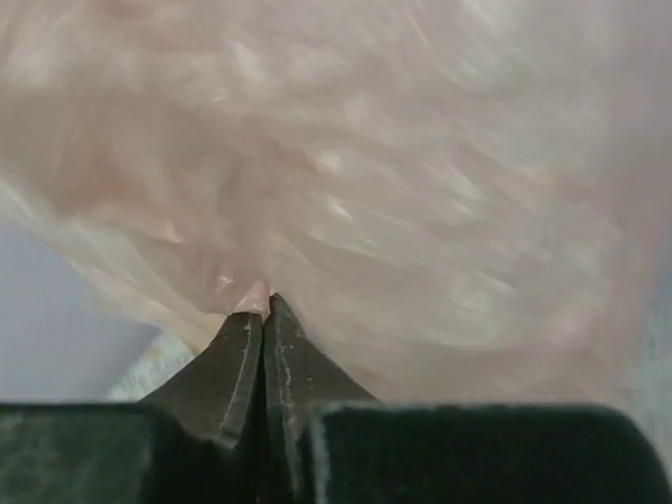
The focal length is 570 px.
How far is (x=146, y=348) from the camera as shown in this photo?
1.073m

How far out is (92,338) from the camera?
98.9 cm

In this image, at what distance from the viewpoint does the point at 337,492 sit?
3.1cm

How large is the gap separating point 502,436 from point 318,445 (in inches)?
0.42

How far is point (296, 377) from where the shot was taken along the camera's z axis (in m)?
0.088

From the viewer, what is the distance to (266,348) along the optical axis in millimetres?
104

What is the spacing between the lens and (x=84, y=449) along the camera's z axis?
0.031m

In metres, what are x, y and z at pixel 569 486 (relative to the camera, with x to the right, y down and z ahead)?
(0.012, 0.013, 0.032)

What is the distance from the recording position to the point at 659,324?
0.717 metres

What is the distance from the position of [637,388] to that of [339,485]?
2.349 ft

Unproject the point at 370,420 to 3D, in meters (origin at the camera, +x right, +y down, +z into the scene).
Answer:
(0.002, 0.010, 0.034)

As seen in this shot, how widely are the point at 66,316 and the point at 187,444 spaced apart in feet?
3.352

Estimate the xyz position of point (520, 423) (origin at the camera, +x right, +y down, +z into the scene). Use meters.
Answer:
(0.011, 0.010, 0.035)

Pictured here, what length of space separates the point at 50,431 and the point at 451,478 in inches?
0.89

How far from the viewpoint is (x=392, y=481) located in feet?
0.104

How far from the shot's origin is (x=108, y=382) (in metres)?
1.012

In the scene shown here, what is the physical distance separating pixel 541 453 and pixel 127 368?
1.113 m
